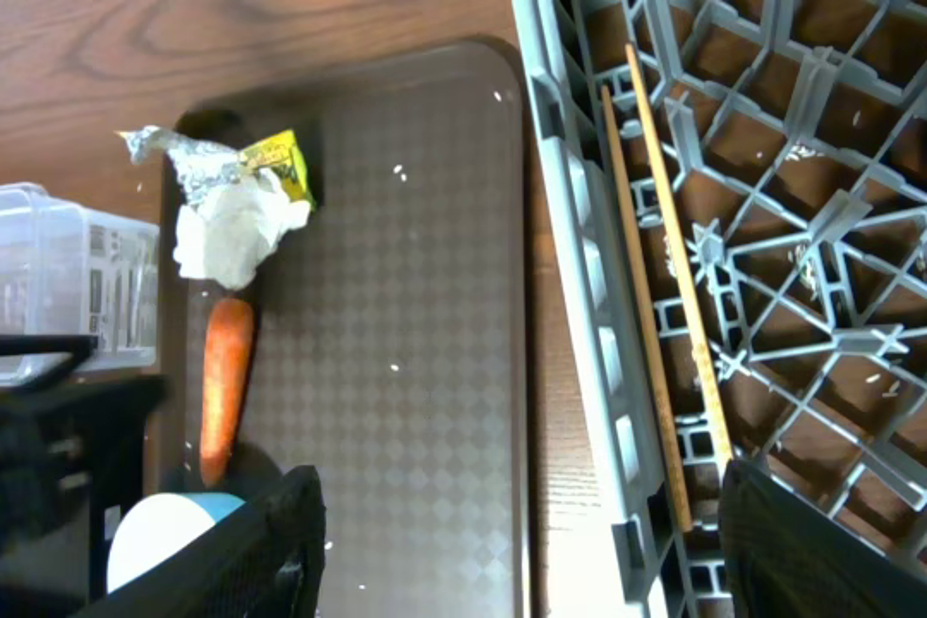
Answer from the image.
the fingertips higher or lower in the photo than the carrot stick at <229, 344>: Lower.
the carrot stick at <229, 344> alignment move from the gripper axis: 20.9cm to the left, then 11.3cm down.
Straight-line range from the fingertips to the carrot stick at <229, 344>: 35.7cm.
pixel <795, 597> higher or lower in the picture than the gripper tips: Lower.
